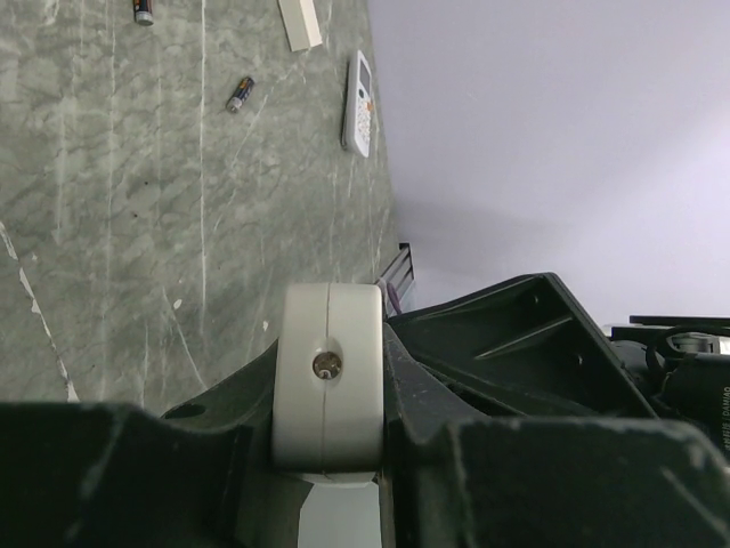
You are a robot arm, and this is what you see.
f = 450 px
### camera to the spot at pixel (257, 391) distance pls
About 87 millimeters.

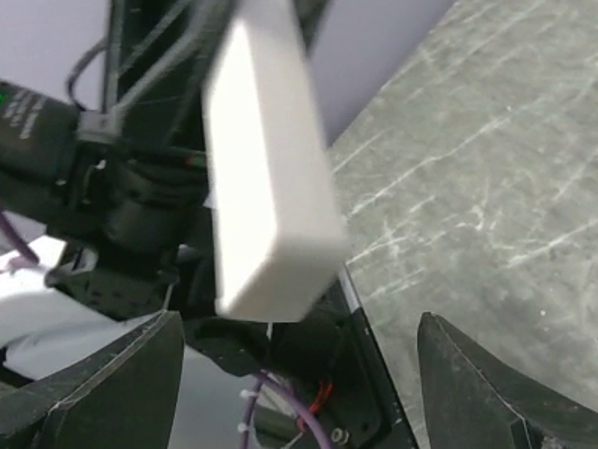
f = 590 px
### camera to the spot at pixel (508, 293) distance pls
About 380 millimeters.

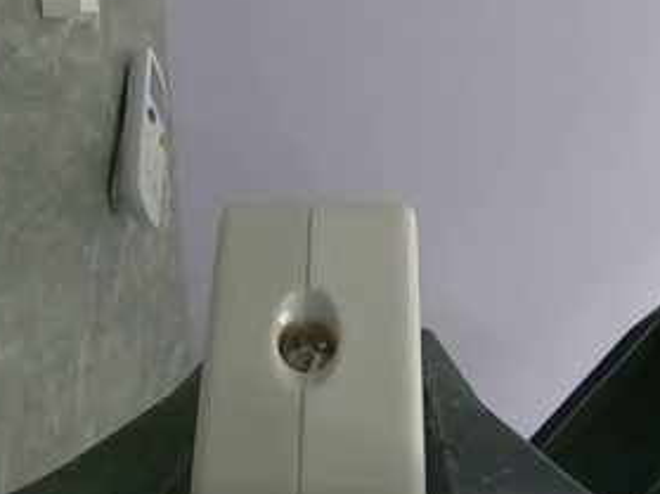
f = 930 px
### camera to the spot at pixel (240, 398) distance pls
About 84 millimeters.

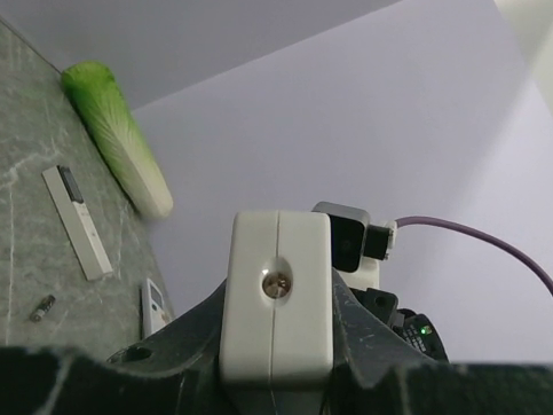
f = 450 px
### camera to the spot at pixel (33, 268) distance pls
About 488 millimeters.

